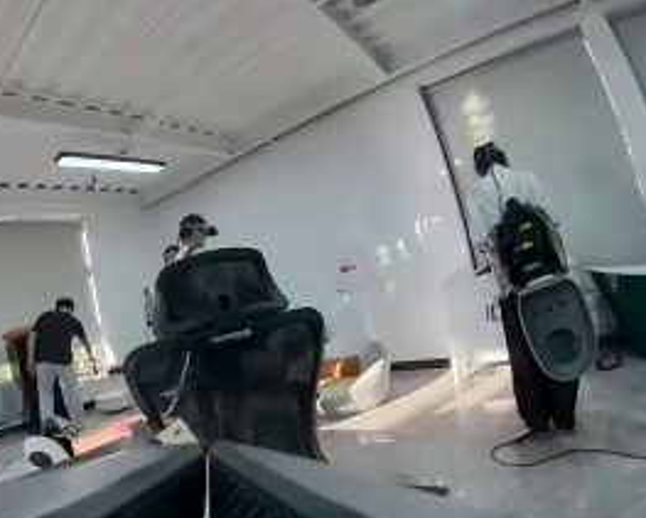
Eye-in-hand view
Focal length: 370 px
The range offset of point [173, 141] beyond point [273, 57] is 0.6 meters.
The picture puts point [229, 141] at a depth of 4.2 meters.
The distance separating point [229, 141] and point [450, 369] is roughly 3.4 meters.
Between point [155, 202] and point [450, 369], the more distant from the lens is point [155, 202].
Out of point [445, 263] and point [168, 11], closest to the camera is point [168, 11].
